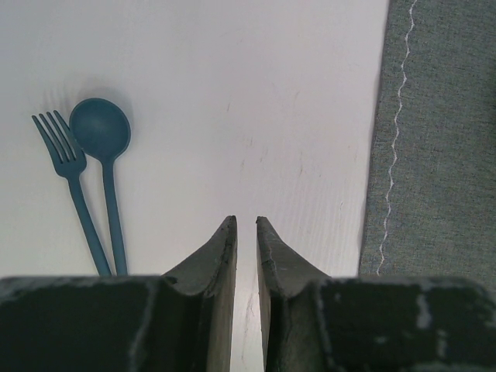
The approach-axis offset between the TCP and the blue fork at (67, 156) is 8 cm.
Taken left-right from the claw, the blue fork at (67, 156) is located 13 cm to the left.
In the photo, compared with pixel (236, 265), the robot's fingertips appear higher.
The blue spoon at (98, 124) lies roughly 14 cm from the fingertips.
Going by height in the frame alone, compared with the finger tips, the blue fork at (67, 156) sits higher.
